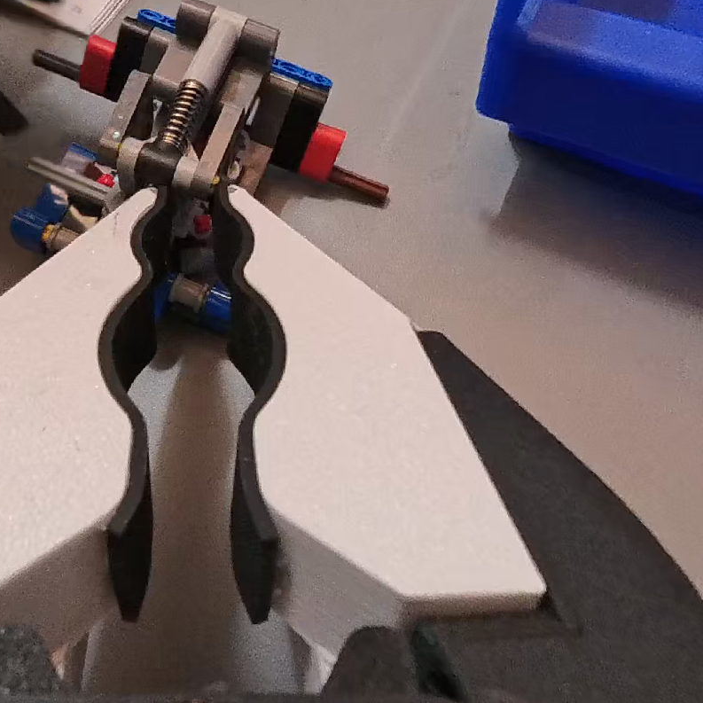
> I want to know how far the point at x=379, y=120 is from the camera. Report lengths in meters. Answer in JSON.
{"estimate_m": 0.201}
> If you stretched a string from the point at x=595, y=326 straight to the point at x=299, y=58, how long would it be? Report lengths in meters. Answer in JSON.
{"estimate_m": 0.110}
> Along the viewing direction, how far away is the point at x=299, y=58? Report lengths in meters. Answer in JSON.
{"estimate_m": 0.208}
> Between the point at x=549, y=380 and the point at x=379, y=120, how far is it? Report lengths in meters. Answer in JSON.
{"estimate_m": 0.083}
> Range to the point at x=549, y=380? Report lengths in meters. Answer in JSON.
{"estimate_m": 0.178}
